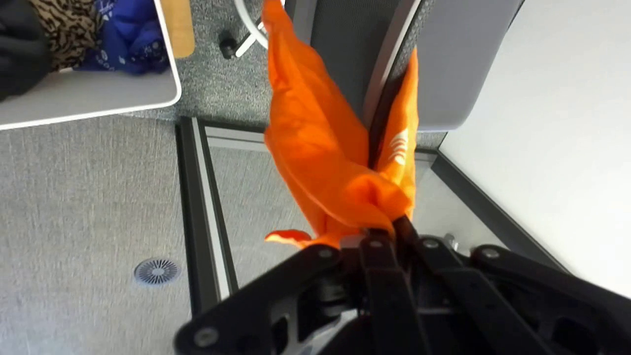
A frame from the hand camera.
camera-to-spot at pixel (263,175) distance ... 1.77 m
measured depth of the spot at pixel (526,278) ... 0.11 m
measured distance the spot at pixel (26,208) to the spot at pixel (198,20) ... 1.08 m
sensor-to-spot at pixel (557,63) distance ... 1.44 m
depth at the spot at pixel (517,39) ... 1.58 m
